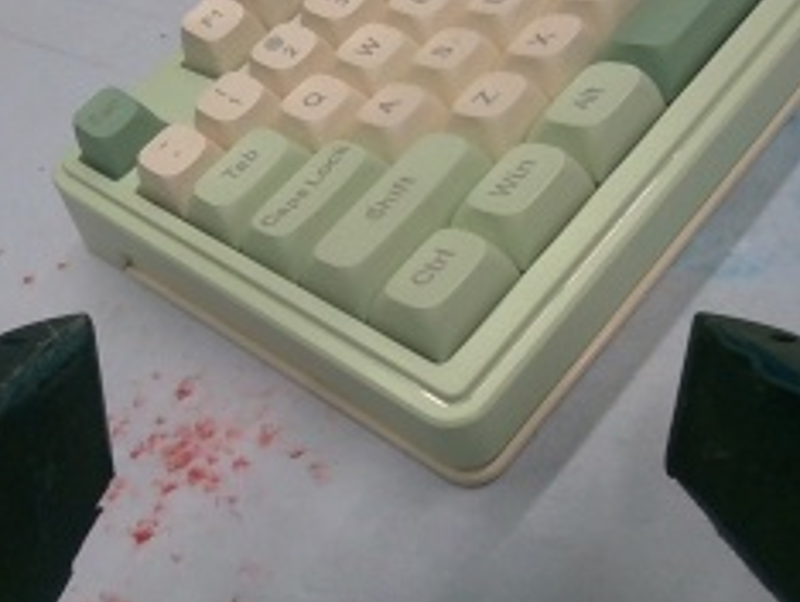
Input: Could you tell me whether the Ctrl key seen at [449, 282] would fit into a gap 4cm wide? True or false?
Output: True
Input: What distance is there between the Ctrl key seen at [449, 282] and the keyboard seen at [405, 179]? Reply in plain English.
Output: As the crow flies, the Ctrl key seen at [449, 282] to the keyboard seen at [405, 179] is 2.8cm.
